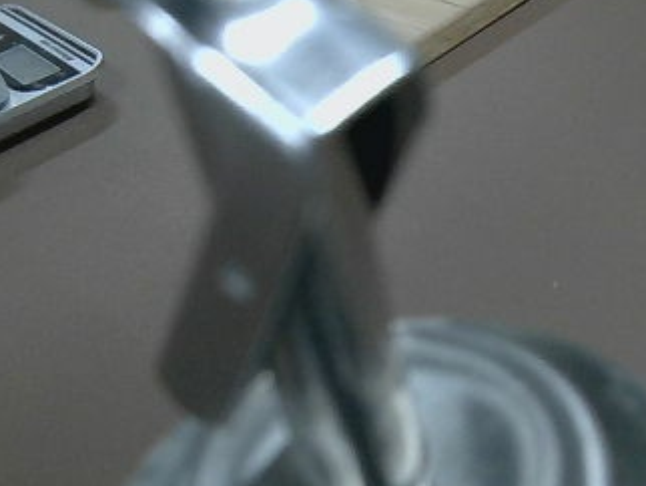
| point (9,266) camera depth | 41.7 centimeters |
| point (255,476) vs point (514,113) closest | point (255,476) |
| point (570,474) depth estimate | 6.3 centimeters |
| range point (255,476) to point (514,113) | 37.9 centimeters |
